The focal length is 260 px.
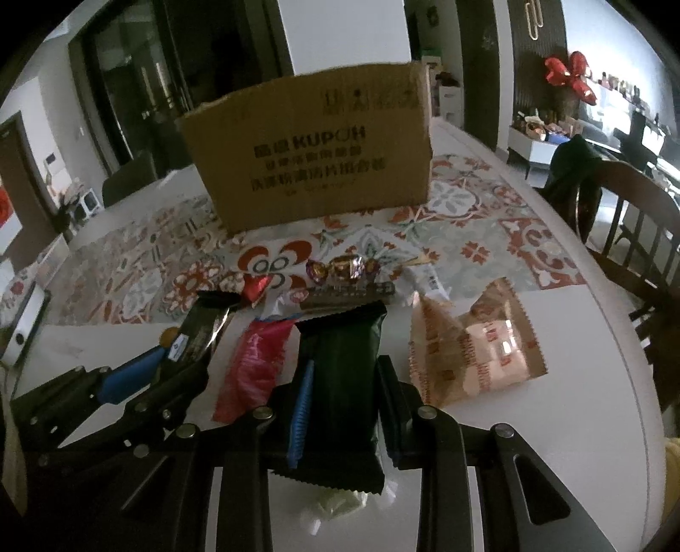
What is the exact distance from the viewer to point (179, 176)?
563 mm

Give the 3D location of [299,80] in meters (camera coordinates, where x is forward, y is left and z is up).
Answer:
(0.156, 0.036, 0.168)

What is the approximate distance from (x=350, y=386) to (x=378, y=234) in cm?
16.2

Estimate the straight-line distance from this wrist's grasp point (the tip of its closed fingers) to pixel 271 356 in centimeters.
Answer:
4.8

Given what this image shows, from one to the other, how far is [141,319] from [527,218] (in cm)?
42.7

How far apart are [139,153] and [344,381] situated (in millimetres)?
2141

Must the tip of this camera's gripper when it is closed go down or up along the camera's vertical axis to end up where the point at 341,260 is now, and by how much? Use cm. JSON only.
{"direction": "up", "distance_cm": 6.0}

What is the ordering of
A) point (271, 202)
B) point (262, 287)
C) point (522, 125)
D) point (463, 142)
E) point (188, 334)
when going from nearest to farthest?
point (188, 334)
point (262, 287)
point (271, 202)
point (463, 142)
point (522, 125)

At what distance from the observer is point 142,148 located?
1232 mm

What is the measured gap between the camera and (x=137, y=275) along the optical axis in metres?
0.274

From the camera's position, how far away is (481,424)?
118mm

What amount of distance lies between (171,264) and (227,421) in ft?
0.736

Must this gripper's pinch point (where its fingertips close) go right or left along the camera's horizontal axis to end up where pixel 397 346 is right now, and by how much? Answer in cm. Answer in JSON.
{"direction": "right", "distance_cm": 3.2}

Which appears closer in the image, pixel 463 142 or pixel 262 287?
pixel 262 287

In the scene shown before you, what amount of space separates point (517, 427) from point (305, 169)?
10.24 inches

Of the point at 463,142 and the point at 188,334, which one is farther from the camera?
the point at 463,142

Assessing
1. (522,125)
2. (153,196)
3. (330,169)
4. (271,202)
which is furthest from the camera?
(522,125)

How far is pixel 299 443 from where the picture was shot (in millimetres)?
73

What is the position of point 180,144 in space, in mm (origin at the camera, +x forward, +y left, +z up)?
(1273, 1081, 976)

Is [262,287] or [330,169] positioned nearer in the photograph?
[262,287]

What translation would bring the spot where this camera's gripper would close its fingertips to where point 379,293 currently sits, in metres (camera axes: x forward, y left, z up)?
(0.042, -0.022, 0.036)

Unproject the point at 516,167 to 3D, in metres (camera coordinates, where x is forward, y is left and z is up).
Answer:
(1.761, -1.525, 1.114)

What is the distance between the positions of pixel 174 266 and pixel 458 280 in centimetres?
30.1

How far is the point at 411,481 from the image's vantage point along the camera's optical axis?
0.106 metres

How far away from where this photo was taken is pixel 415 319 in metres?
0.133

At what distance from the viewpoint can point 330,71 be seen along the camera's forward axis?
0.151 metres

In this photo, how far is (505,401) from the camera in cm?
12.2
